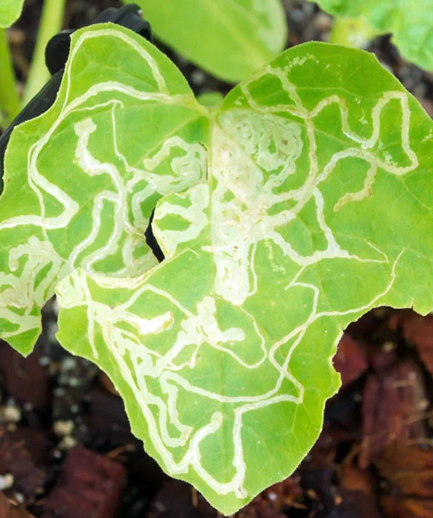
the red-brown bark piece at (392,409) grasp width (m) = 0.014
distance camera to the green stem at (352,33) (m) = 0.222
